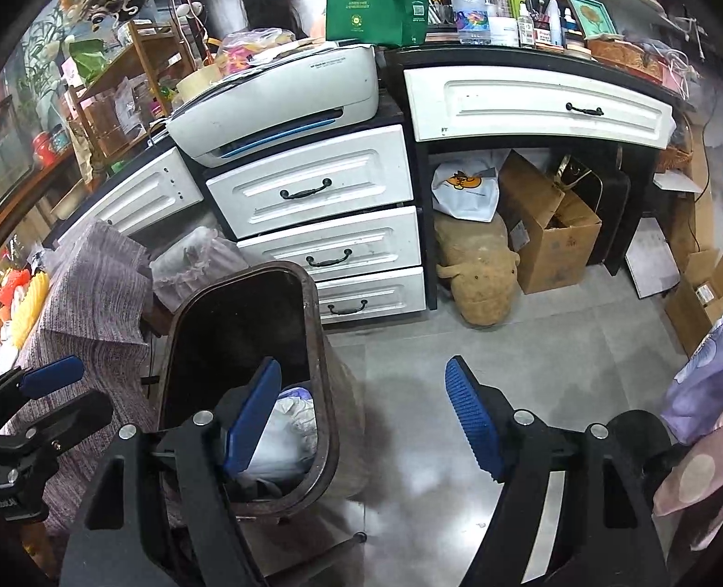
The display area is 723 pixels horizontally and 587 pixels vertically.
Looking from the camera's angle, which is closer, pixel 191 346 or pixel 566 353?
pixel 191 346

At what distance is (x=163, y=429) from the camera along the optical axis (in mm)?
233

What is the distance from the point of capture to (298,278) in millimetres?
341

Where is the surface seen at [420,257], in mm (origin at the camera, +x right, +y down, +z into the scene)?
(149, -91, 704)

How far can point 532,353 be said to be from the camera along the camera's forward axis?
718 millimetres

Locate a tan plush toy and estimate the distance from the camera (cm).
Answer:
[479, 278], 69.5 cm

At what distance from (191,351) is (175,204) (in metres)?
0.41

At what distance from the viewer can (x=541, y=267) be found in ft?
2.45

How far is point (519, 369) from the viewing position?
2.292 feet

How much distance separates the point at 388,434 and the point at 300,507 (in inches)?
22.02

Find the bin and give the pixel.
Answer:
[326,361]

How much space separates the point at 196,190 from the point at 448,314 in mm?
793

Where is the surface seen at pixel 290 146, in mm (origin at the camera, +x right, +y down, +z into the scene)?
(-138, -282, 485)

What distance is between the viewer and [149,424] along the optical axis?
0.24 metres

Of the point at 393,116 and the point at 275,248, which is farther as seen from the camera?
the point at 275,248

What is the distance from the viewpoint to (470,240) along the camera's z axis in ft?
2.40

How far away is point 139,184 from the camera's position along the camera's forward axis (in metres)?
0.49

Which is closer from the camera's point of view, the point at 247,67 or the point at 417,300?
the point at 247,67

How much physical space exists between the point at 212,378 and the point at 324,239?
15.46 inches
